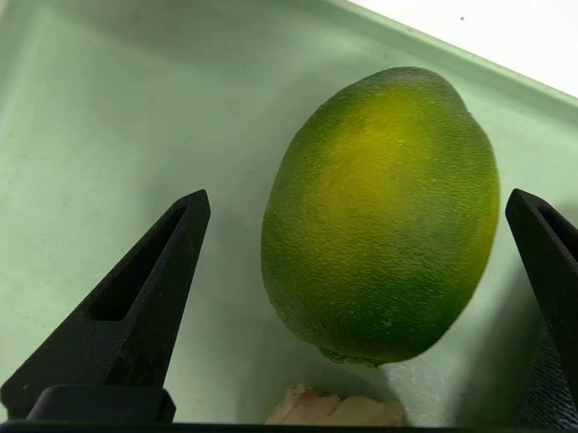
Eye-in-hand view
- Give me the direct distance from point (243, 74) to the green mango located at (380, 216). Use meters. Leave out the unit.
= 0.092
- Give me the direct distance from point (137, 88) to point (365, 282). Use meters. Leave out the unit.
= 0.119
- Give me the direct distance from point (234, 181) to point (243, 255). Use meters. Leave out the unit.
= 0.028
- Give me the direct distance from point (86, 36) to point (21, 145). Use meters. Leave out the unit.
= 0.049
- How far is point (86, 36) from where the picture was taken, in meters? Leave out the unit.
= 0.157
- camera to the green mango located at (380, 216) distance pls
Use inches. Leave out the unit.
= 3.4
